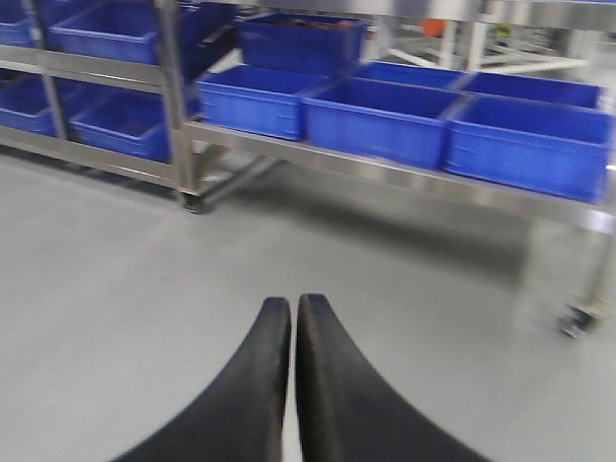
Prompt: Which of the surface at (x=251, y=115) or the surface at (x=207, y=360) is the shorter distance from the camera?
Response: The surface at (x=207, y=360)

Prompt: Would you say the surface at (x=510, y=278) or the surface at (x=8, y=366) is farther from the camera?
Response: The surface at (x=510, y=278)

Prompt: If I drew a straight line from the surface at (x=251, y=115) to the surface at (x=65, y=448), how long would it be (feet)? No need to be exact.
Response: 4 ft

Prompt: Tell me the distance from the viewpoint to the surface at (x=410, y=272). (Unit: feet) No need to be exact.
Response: 6 ft

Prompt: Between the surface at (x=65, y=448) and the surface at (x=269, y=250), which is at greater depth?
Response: The surface at (x=269, y=250)

